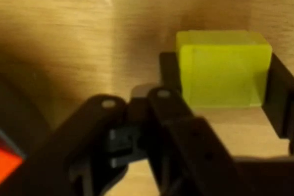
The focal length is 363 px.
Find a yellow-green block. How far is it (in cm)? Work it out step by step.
Location: (226, 79)
Edges: (178, 69), (269, 69)
Span in the image = 269 - 178 = 91 px
Actual span ≈ 3.8 cm
Distance = focal length * actual span / span in the image = 363 * 3.8 / 91 = 15.2 cm
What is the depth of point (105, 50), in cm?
18.6
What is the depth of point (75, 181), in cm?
9.0
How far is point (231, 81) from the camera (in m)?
0.152
